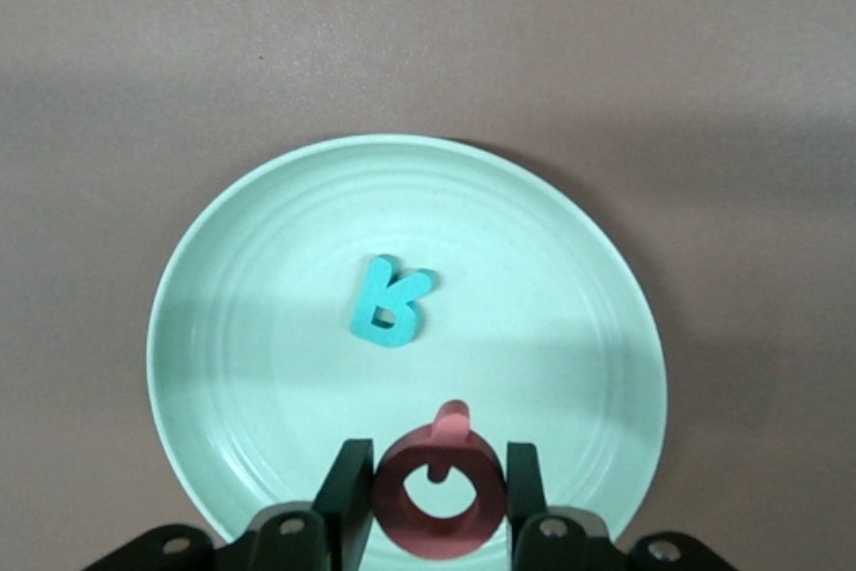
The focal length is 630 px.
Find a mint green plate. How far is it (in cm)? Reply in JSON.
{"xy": [540, 335], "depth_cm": 24.8}
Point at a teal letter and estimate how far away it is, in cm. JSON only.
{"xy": [387, 315], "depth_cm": 25.2}
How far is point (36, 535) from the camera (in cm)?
30.3
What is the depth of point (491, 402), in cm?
25.7
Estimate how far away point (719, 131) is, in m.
0.230
